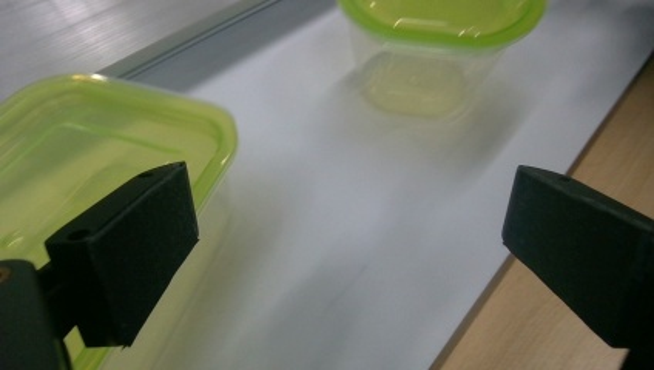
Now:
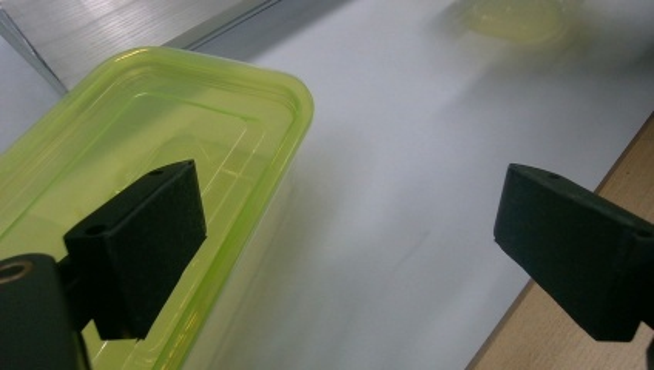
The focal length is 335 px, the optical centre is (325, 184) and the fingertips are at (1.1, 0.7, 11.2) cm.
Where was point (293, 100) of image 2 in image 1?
[219, 131]
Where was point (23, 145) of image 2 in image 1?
out of view
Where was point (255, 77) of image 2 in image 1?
[183, 108]
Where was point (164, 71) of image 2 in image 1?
[88, 102]
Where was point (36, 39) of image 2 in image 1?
out of view
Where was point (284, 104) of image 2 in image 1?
[210, 134]
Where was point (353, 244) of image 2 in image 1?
[289, 279]
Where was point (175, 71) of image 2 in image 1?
[103, 101]
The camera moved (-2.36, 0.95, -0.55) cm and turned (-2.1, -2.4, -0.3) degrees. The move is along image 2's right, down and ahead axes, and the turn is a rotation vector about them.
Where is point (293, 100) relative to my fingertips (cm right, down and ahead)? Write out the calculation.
In image 1: (219, 131)
Lens distortion: small
Corrected for the turn = (219, 131) rotated by (2.1, 2.4, 0.3) degrees = (234, 119)
Shift in x = 234 − 293 = -59 px
Pixels from centre = 234 − 325 = -91 px
Depth = (focal length × move right − pixels from centre × move ahead) ÷ shift = (335 × (-2.36) − (-91) × (-0.55)) ÷ (-59) = (-790.6 − 50.05) ÷ (-59) = -840.65 ÷ (-59) = 14.2 cm
Right of the camera = (x − centre x) × depth ÷ focal length = (293 − 325) × 14.2 ÷ 335 = -1.4 cm
Down from the camera = (y − centre y) × depth ÷ focal length = (100 − 184) × 14.2 ÷ 335 = -3.6 cm
From the fingertips = (right, down, depth) − fingertips = (-1.4, -3.6, 14.2) − (1.1, 0.7, 11.2) = (-2.5, -4.3, 3.0) cm
Would closing now pinch that exact spot? no
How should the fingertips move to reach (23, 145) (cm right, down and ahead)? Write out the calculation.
In image 1: out of view, so can't triangulate
Depth ≈ 13.9 cm
Right of the camera ≈ -12.7 cm
Down from the camera ≈ -1.6 cm
From the fingertips = (right, down, depth) − fingertips = (-12.7, -1.6, 13.9) − (1.1, 0.7, 11.2) = (-13.8, -2.3, 2.7) cm
Would closing now pinch that exact spot? no
